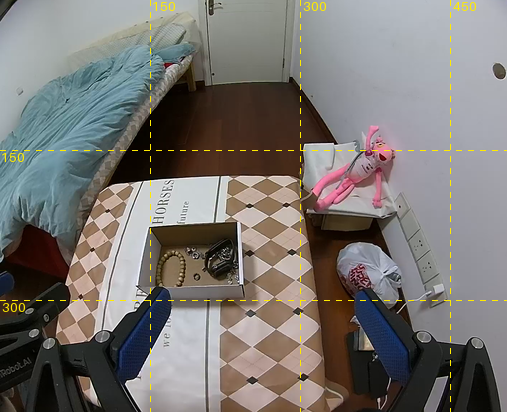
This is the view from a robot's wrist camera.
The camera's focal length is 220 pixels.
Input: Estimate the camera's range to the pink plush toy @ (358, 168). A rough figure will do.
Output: 85 cm
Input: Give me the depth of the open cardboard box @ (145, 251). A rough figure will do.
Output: 36 cm
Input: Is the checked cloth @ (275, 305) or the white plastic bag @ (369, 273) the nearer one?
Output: the checked cloth
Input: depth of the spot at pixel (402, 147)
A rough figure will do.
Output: 68 cm
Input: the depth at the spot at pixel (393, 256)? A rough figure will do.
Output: 79 cm
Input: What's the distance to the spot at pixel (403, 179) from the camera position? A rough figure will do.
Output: 71 cm
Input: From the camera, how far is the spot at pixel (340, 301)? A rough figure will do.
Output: 77 cm
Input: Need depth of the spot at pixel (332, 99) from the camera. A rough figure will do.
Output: 129 cm
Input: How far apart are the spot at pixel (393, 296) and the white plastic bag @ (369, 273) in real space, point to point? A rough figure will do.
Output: 18 cm
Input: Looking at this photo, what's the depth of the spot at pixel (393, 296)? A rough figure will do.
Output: 66 cm
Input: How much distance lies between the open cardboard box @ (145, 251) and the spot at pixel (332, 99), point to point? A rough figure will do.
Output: 141 cm
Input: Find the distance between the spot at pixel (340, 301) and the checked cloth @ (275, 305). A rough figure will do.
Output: 55 cm
